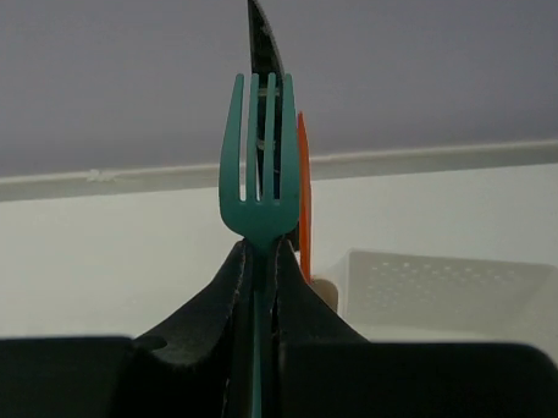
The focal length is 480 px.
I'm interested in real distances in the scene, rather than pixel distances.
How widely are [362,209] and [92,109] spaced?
251mm

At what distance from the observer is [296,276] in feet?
0.370

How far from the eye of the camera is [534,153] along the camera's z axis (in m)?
0.459

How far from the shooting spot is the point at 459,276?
0.290 m

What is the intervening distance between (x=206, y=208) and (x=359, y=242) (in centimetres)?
13.7

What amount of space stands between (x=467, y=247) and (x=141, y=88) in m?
0.300

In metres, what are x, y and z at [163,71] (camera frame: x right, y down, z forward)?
(-0.095, -0.112, 0.390)

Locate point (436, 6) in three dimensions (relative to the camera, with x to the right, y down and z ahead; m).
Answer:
(0.117, -0.151, 0.351)

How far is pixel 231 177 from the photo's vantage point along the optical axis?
13.3 cm

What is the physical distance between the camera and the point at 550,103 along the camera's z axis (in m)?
0.433

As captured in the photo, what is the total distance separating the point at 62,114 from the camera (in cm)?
42.3

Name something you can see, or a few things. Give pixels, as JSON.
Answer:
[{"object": "grey knife", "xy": [261, 28]}]

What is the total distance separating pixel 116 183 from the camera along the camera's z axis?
0.463m

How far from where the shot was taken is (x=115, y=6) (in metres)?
0.340

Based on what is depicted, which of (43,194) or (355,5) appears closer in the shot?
(355,5)

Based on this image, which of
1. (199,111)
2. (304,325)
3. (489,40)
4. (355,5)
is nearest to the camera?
(304,325)

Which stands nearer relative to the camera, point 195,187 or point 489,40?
point 489,40

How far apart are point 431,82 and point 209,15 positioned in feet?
0.638
